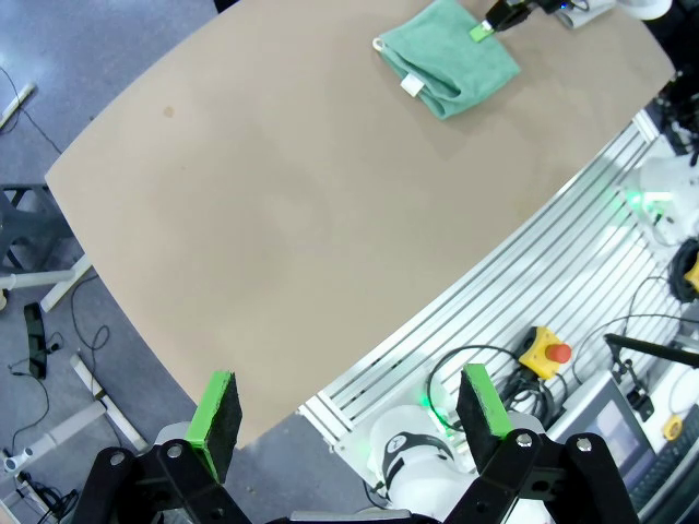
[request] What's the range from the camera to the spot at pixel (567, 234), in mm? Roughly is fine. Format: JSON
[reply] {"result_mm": 732}
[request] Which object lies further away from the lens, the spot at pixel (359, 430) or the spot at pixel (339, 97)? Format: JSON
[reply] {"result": "spot at pixel (359, 430)"}
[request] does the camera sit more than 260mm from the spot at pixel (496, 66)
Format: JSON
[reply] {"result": true}
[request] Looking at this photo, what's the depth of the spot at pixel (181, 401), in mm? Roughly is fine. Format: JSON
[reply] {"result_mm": 1455}
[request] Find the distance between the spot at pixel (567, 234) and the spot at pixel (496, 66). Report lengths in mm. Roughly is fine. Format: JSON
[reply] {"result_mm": 377}
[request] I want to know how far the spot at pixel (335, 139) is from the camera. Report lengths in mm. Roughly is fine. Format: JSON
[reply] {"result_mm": 572}
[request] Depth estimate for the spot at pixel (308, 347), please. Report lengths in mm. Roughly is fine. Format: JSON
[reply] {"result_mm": 583}
